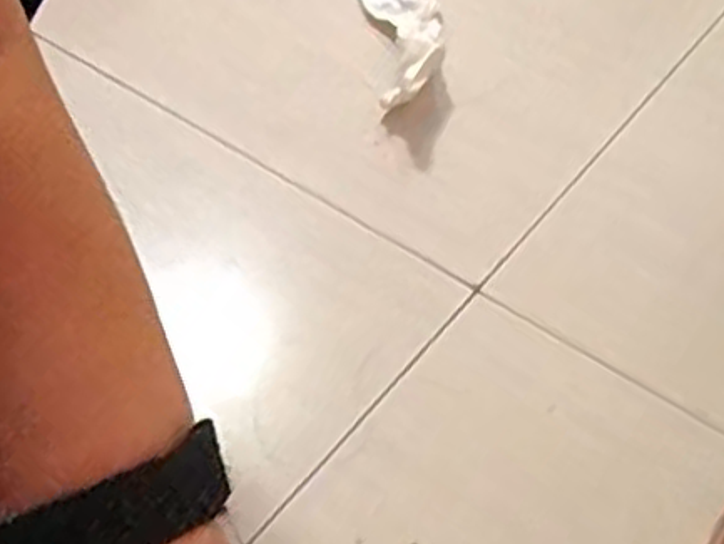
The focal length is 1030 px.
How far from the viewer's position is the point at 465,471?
0.55 meters

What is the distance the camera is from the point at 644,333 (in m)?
0.62

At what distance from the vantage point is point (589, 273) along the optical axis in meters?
0.65

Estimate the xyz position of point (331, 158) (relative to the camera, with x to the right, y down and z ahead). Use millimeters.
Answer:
(-21, -79, 714)

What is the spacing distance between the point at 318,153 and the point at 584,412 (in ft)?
0.88

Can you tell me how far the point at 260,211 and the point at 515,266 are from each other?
6.72 inches

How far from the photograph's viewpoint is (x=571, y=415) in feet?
1.87

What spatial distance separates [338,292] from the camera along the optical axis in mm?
643

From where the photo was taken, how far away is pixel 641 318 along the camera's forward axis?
0.62 metres

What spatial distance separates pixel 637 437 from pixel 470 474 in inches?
3.76

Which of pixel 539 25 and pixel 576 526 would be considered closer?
pixel 576 526

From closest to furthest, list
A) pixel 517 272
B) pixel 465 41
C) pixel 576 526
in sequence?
pixel 576 526 → pixel 517 272 → pixel 465 41

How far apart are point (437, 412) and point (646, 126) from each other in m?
0.30

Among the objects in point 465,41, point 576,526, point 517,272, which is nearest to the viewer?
point 576,526

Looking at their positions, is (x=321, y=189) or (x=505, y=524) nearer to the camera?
(x=505, y=524)

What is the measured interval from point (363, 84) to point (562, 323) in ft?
0.81

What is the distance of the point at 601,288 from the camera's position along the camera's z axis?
2.097 feet

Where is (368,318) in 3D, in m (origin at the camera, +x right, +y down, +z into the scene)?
(0.004, 0.029, 0.629)

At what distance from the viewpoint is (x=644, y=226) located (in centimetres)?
68.0

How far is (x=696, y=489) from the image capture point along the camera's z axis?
1.785 ft

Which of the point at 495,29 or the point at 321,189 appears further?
the point at 495,29

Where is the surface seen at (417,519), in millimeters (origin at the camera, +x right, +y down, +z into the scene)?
(29, 128, 533)

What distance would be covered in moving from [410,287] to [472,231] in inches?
2.29
